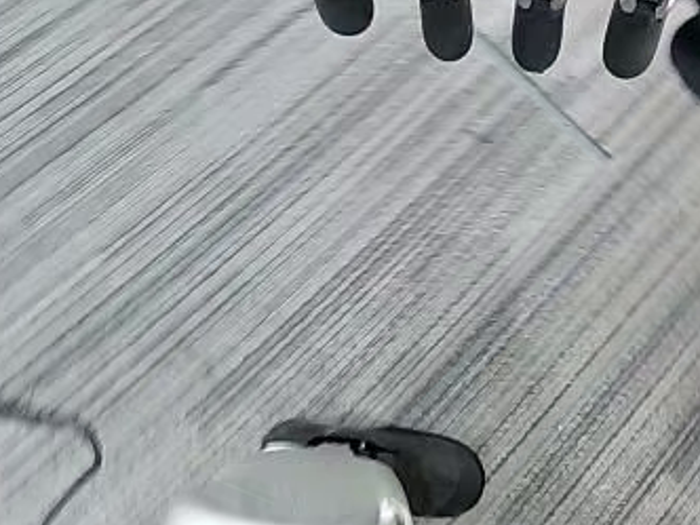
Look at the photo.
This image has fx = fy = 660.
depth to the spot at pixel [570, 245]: 62.2cm.
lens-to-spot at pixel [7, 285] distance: 62.2cm.
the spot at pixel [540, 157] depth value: 63.8cm.
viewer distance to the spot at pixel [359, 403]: 59.9cm.
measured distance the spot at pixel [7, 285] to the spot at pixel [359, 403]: 30.4cm.
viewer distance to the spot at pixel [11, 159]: 64.1cm.
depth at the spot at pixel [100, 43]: 66.1cm.
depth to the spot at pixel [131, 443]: 59.7cm.
